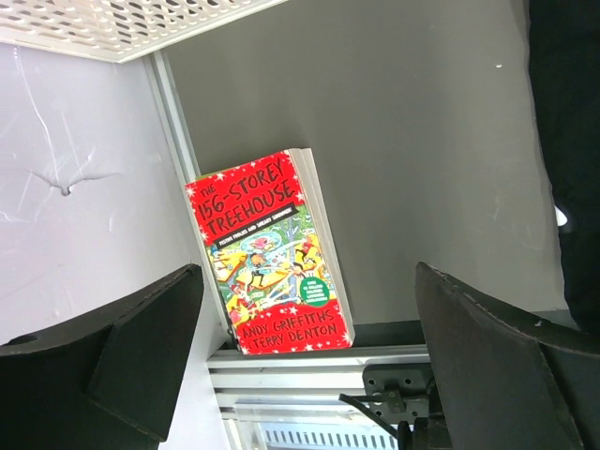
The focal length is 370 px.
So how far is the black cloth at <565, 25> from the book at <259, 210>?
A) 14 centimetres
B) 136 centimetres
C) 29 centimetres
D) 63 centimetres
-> C) 29 centimetres
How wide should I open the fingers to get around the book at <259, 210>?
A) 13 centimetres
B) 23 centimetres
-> A) 13 centimetres
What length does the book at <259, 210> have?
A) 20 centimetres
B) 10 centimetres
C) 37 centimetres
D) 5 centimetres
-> A) 20 centimetres
